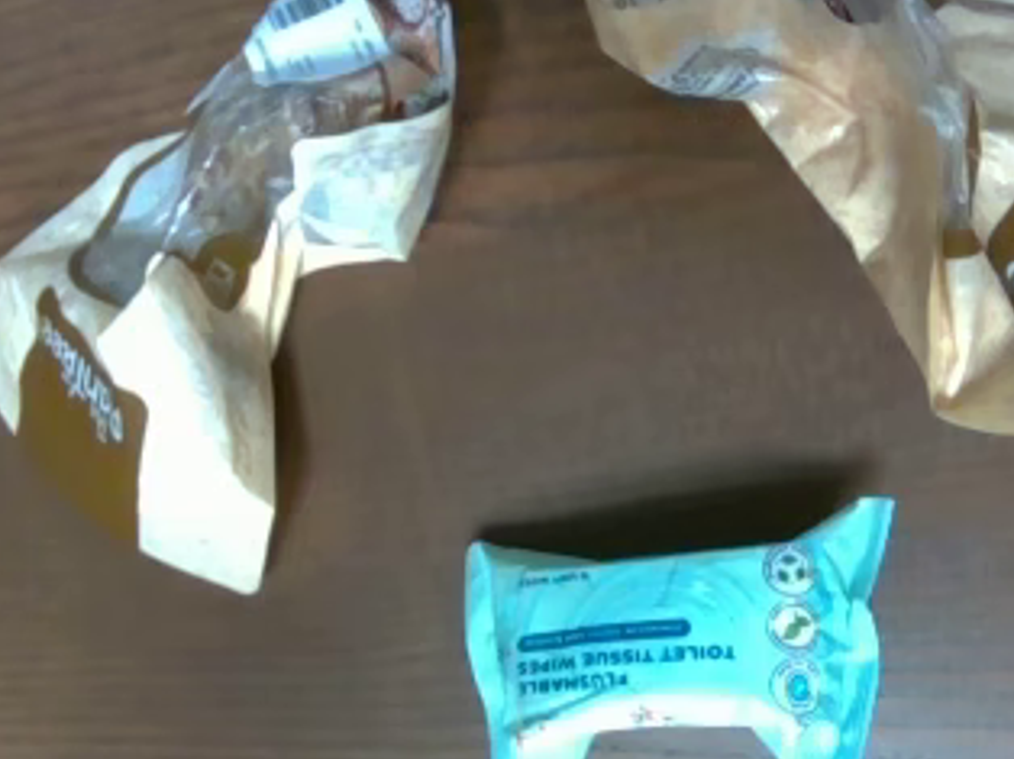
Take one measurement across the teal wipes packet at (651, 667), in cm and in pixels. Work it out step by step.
Physical size ≈ 11.1 cm
Opposite edges: (475, 678), (875, 654)
Size in the image = √((875 − 475)² + (678 − 654)²) = 401 px
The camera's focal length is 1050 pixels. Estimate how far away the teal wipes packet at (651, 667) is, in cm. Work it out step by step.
Depth = focal length × physical size ÷ size in the image = 1050 × 11.1 ÷ 401 = 29.1 cm
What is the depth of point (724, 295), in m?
0.318
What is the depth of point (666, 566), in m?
0.288
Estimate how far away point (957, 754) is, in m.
0.303
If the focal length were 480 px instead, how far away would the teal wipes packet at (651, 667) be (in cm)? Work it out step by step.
Depth = focal length × physical size ÷ size in the image = 480 × 11.1 ÷ 401 = 13.3 cm
